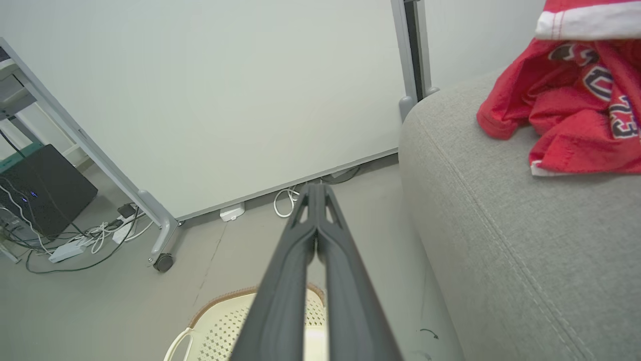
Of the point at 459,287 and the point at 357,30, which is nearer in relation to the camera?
the point at 459,287

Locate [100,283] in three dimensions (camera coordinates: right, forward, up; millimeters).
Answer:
(-860, 924, -416)

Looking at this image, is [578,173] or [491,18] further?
[491,18]

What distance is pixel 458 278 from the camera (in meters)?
0.258

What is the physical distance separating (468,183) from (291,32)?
54.6 cm

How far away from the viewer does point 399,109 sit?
72.5 centimetres

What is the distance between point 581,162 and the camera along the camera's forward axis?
7.25 inches

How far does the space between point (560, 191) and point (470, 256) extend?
9.5cm

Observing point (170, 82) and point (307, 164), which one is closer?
point (170, 82)

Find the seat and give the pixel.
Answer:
(500, 240)

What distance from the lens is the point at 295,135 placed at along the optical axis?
2.499 ft

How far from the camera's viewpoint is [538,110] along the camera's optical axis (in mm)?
225

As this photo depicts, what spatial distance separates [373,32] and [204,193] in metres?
0.748

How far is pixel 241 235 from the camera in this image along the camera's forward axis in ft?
2.800

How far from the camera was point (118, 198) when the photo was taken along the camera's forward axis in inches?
63.23

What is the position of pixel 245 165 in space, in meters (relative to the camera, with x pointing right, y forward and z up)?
(-0.244, 0.819, 0.045)

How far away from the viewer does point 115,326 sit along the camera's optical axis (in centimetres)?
72.6

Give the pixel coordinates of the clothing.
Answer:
(566,105)

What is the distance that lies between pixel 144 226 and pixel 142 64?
837 mm
